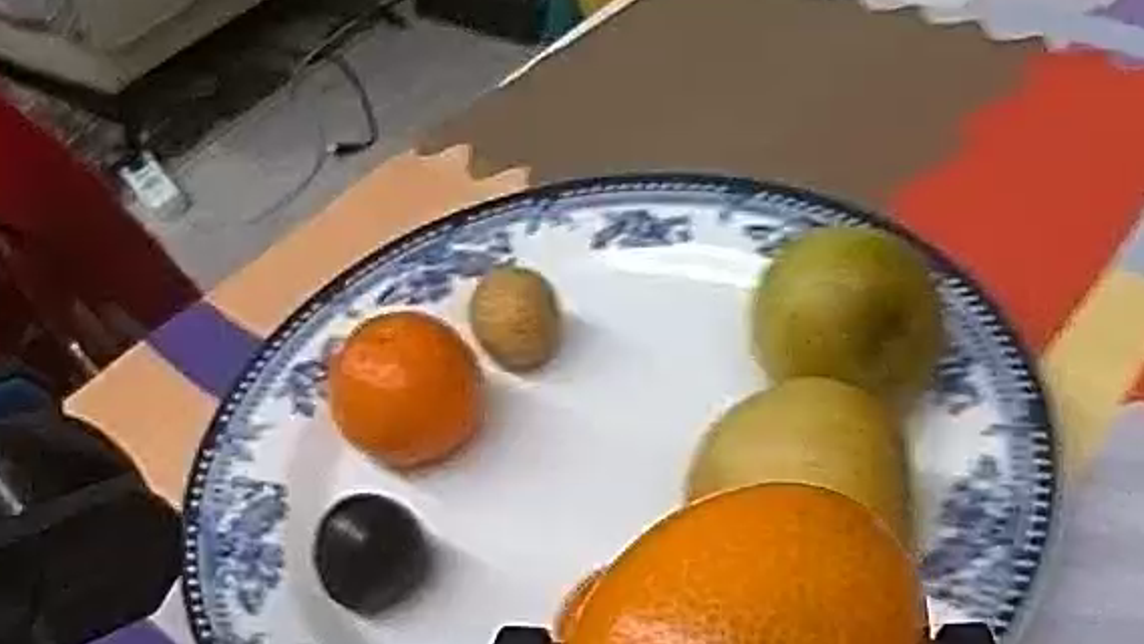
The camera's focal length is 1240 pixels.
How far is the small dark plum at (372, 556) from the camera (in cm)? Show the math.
True span ~ 2.9 cm
Endpoints: (326, 510), (414, 598)
Span in the image = sqrt((414 - 326)**2 + (598 - 510)**2) = 124 px
Distance from the camera = focal length * true span / span in the image = 1240 * 2.9 / 124 = 29.0 cm
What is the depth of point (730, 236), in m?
0.36
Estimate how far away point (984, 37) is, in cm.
46.8
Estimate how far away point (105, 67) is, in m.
1.74
